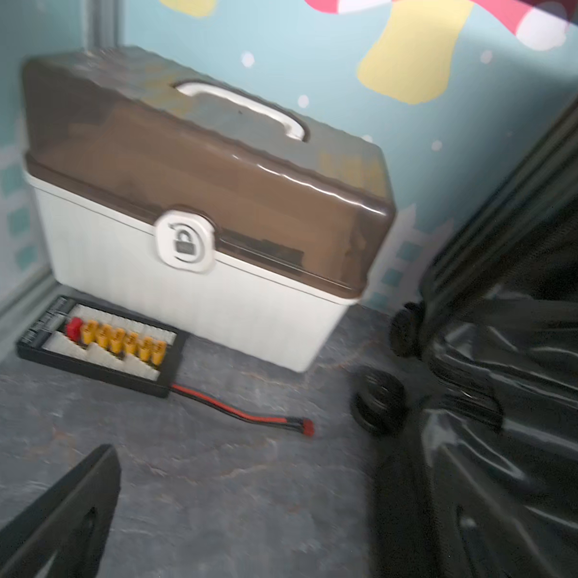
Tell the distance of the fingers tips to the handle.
0.324 metres
